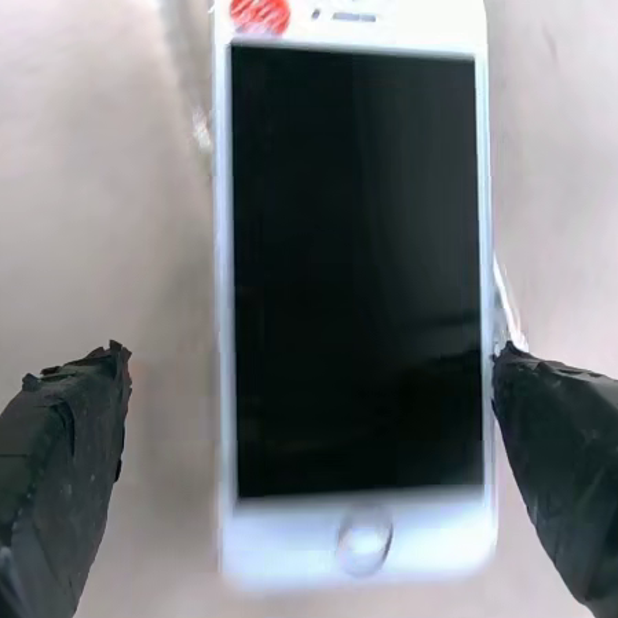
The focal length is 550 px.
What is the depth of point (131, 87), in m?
0.11
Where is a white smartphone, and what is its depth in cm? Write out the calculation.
Position in the image: (379, 475)
Edge pixels: (217, 295), (493, 290)
Span in the image = sqrt((493 - 217)**2 + (295 - 290)**2) = 276 px
Real span ~ 5.1 cm
Distance from the camera = focal length * real span / span in the image = 550 * 5.1 / 276 = 10.2 cm
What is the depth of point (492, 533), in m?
0.10
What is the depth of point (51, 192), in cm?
10.5
